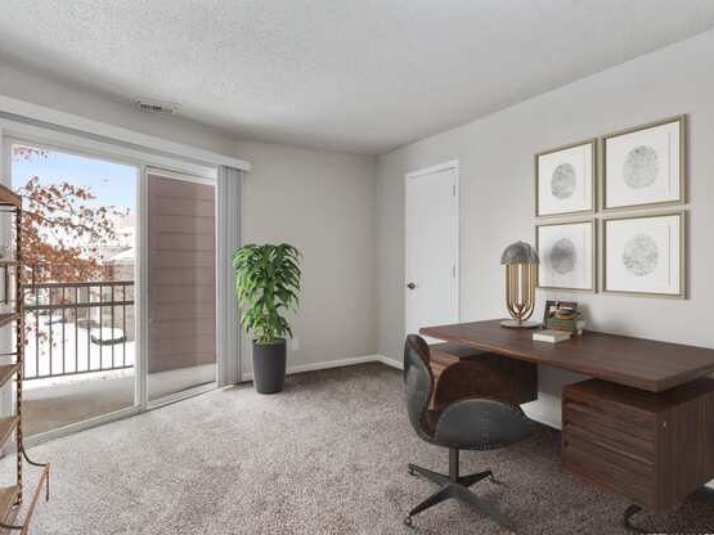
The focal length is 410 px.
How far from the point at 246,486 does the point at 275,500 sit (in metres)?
0.22

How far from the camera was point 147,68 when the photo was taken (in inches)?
99.5

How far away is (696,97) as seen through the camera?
2350 millimetres

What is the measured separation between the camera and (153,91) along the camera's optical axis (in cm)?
287

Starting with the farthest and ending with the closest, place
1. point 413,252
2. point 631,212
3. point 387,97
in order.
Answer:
point 413,252 → point 387,97 → point 631,212

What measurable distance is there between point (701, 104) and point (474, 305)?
78.1 inches

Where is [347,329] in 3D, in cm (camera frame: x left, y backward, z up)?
(11, -479, -73)

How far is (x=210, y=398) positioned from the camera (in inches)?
141

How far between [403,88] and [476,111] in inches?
31.3

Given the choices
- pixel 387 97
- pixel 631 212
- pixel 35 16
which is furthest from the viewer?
pixel 387 97

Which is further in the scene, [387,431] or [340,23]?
[387,431]

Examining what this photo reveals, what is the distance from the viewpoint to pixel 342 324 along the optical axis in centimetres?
476

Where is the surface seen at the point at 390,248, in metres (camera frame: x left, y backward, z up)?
(-0.38, -4.74, 0.22)

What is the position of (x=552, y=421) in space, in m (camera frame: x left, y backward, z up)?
(-1.43, -3.09, -1.13)

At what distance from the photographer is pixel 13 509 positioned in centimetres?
181

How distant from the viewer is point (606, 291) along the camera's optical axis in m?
2.74

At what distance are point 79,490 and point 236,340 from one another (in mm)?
1931

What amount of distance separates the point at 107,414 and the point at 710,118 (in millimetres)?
4342

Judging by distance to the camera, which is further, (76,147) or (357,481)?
(76,147)

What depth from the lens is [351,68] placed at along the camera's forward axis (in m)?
2.64

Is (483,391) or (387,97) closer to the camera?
(483,391)

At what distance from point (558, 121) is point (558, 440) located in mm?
2229

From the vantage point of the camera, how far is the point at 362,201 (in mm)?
4860
